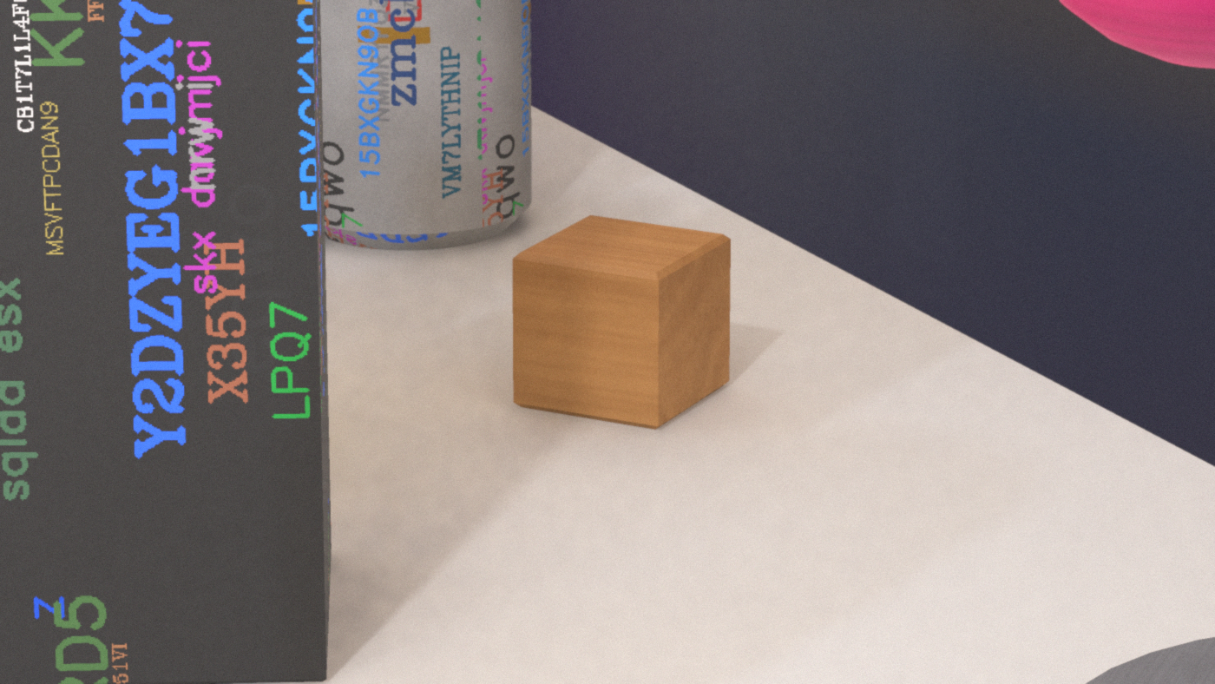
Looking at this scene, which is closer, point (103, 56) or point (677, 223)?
point (103, 56)

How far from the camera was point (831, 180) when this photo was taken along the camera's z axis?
1.314 metres

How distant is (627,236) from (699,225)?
0.142 metres

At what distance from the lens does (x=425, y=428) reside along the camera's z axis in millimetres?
946

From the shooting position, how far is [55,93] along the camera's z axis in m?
0.766

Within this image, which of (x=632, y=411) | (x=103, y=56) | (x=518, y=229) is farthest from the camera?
(x=518, y=229)

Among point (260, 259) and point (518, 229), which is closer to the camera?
point (260, 259)

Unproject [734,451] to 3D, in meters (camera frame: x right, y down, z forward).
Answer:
(0.028, 0.024, 0.931)

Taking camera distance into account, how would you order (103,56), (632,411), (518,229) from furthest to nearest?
(518,229) → (632,411) → (103,56)

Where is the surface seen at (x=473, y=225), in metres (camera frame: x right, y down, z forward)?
(-0.034, -0.030, 1.076)

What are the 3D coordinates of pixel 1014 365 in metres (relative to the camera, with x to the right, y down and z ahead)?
(0.095, 0.006, 0.989)

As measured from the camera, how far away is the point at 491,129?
107.2 centimetres

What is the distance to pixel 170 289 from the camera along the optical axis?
778 mm

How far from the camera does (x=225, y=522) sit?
2.600 ft

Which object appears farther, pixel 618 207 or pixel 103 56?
pixel 618 207

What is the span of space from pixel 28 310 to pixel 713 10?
618 millimetres

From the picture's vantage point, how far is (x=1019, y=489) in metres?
0.908

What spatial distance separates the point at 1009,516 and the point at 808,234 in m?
0.448

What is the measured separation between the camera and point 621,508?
89.6 centimetres

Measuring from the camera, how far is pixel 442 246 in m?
1.079

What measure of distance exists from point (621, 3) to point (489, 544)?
0.579 m

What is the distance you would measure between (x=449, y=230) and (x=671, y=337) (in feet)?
0.473

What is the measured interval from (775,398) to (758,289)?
0.280ft
